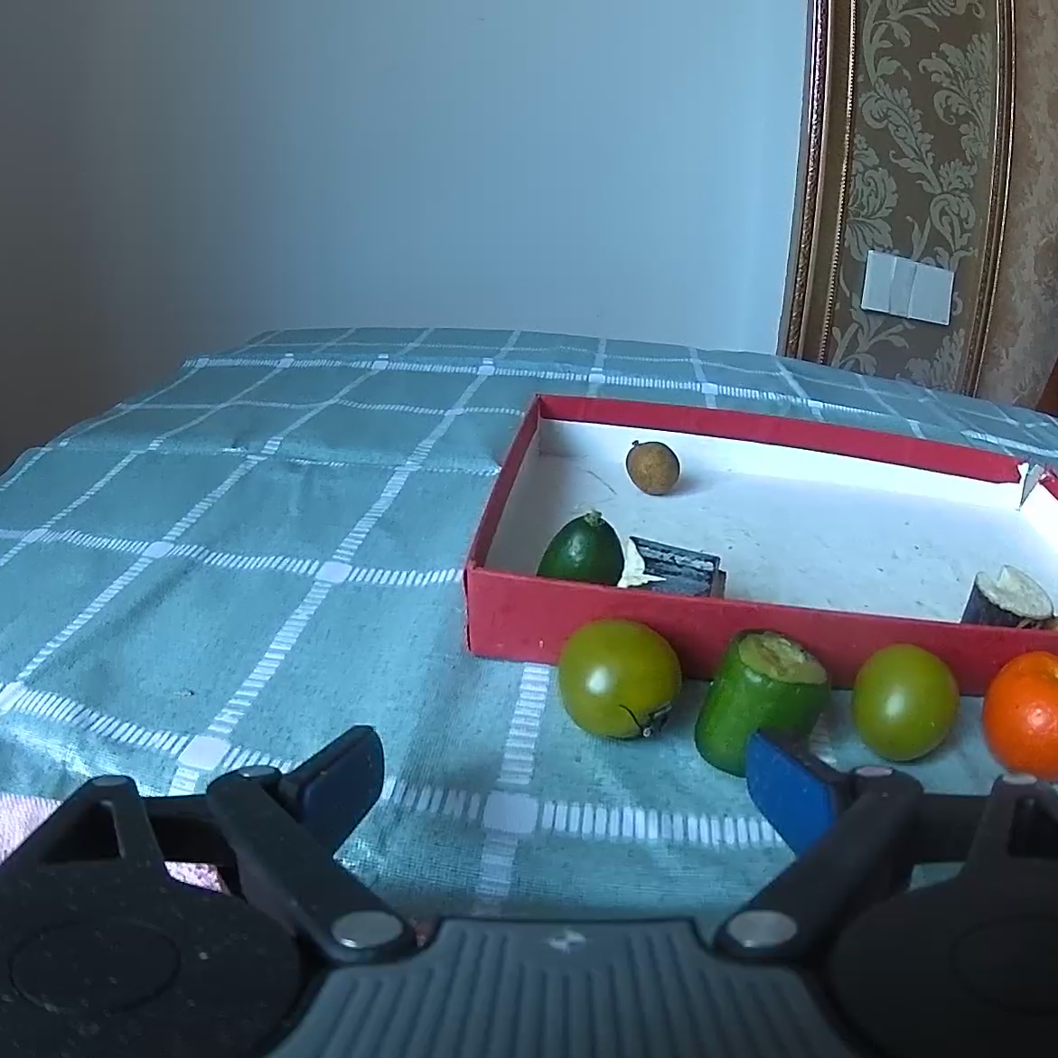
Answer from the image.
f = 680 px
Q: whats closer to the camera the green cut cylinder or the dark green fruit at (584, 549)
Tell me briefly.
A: Looks like the green cut cylinder.
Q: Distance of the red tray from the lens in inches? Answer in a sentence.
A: The red tray sits about 7.6 inches away.
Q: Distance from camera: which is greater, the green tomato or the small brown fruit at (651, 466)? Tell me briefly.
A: The small brown fruit, I'd say.
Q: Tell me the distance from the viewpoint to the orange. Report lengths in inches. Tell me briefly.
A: Approximately 6.3 inches.
